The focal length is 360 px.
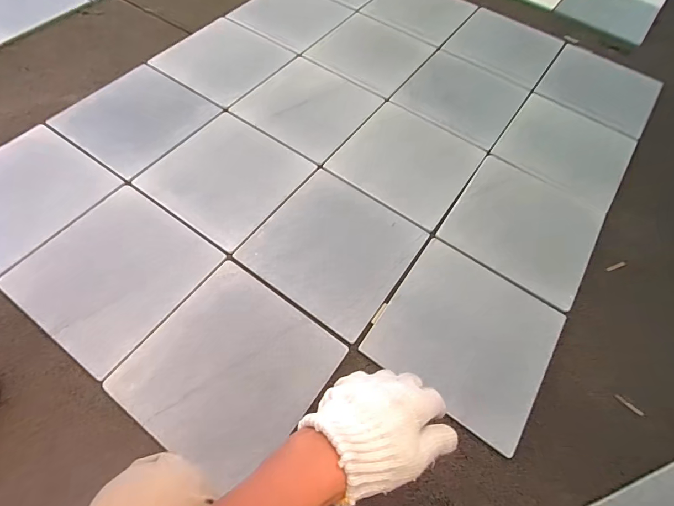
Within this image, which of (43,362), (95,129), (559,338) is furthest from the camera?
(95,129)

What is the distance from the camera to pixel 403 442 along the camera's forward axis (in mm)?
259

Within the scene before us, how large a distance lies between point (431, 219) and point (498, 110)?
0.469m

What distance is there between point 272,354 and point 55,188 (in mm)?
604

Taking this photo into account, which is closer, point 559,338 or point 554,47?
point 559,338

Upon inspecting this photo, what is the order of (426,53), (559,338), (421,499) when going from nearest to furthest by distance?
(421,499) < (559,338) < (426,53)

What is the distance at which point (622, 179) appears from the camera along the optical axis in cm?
93.1

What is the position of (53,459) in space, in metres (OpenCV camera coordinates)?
(-0.434, 0.316, 0.550)

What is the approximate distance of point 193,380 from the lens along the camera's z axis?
61.5cm

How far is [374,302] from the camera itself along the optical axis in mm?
706

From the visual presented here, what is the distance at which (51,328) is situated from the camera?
0.642 m

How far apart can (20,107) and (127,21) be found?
0.436m

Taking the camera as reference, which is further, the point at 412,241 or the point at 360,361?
the point at 412,241

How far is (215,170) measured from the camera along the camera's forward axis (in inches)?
33.30

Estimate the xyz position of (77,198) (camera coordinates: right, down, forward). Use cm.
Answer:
(-55.9, -11.7, 77.3)

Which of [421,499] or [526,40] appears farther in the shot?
[526,40]

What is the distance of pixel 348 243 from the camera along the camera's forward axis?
77.8 cm

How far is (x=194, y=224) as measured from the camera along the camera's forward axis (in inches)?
30.26

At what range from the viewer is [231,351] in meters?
0.641

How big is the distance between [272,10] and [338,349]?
1135 mm

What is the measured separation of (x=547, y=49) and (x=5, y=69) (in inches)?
63.26

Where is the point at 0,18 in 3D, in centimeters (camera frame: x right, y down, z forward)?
(-102.9, -71.6, 109.6)

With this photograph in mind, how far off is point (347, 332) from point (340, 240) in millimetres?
205
